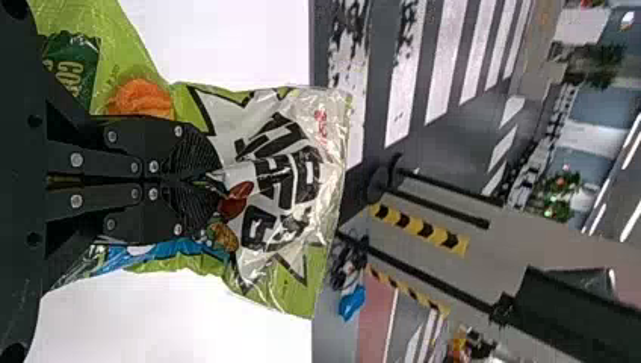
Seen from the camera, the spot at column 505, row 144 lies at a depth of 23 ft.
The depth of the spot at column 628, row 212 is 23 ft.
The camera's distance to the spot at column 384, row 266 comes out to 9 ft.
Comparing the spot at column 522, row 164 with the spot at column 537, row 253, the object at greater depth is the spot at column 522, row 164.
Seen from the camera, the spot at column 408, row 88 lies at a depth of 9 ft.
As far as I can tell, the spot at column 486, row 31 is 12 ft from the camera.
